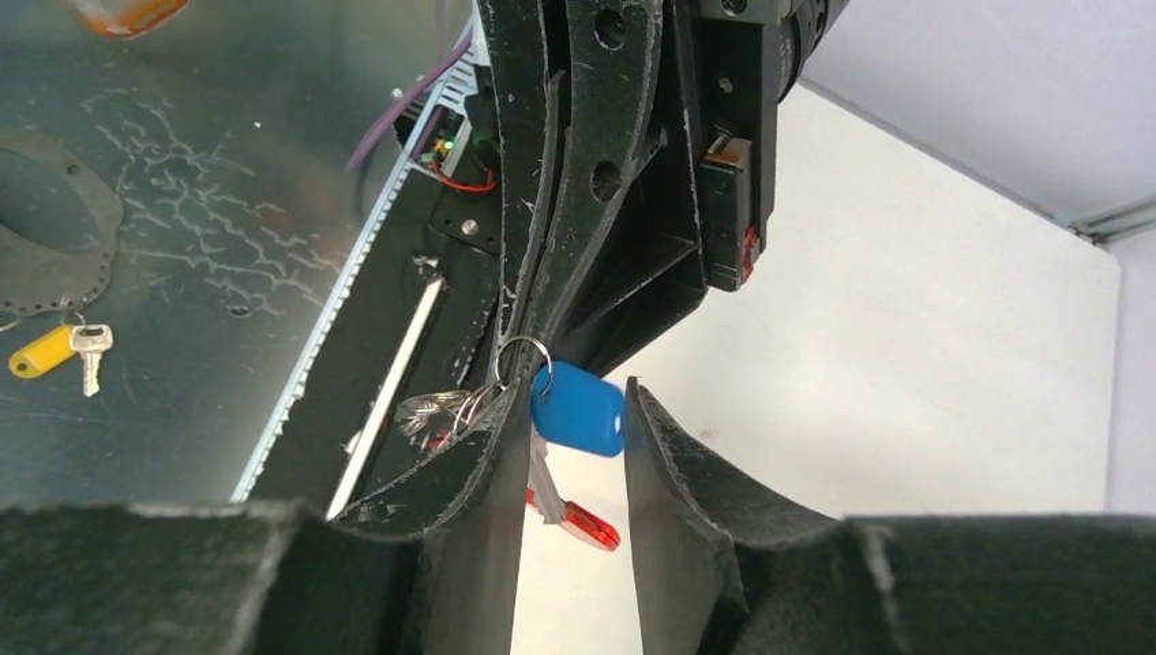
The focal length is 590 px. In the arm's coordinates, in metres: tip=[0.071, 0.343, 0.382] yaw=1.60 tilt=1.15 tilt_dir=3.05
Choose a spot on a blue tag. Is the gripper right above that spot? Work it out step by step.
Blue tag: pixel (580, 408)
Spot straight below the gripper: (463, 447)
Error right in the picture ≈ 0.004 m
Error up in the picture ≈ -0.002 m
Picture right, in the arm's axes = (cos(yaw), sin(yaw)) = (cos(1.60), sin(1.60)) = (-0.029, 1.000)
Picture up, in the arm's axes = (-sin(yaw), cos(yaw)) = (-1.000, -0.029)
Move = error right × picture right + error up × picture up = 0.004 × (-0.029, 1.000) + (-0.002) × (-1.000, -0.029) = (0.002, 0.004) m
New position = tip + move = (0.071, 0.343) + (0.002, 0.004) = (0.073, 0.347) m
Distance to move = √(0.002² + 0.004²) = 0.004 m
Lined up (within 0.02 m)? 0.004 < 0.02, so yes
